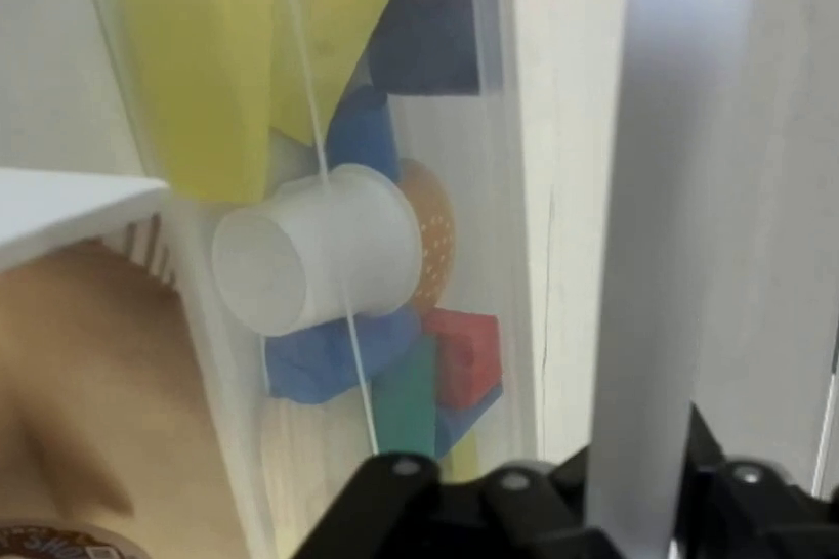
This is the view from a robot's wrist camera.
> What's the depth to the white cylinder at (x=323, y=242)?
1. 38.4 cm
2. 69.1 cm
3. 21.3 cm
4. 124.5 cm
3
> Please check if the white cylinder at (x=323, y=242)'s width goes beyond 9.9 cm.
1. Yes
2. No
2
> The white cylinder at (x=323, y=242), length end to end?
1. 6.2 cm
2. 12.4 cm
1
